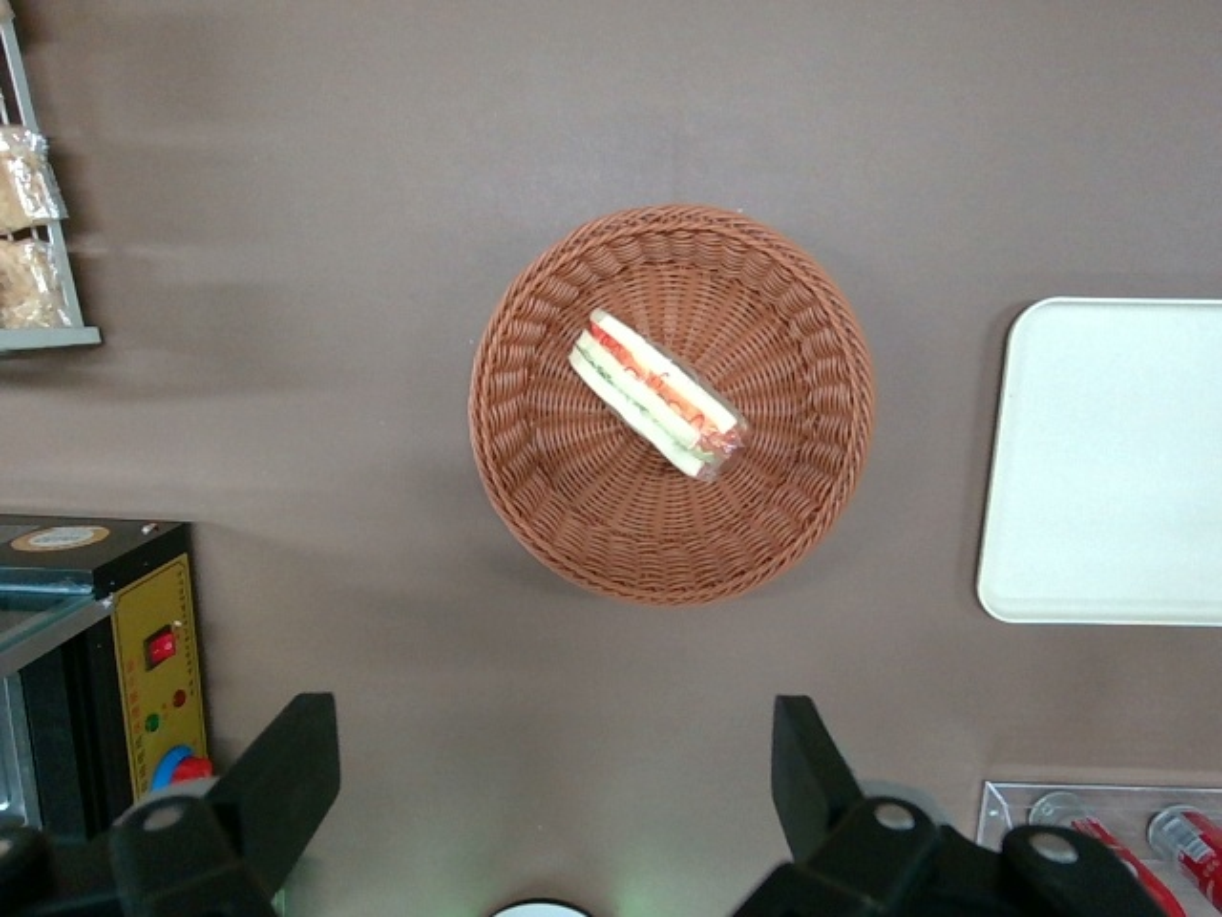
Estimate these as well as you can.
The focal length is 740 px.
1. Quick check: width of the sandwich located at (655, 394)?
1.9 inches
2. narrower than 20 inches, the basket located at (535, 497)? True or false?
true
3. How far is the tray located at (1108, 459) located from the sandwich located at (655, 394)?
15.2 inches
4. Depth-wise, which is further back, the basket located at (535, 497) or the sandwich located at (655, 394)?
the basket
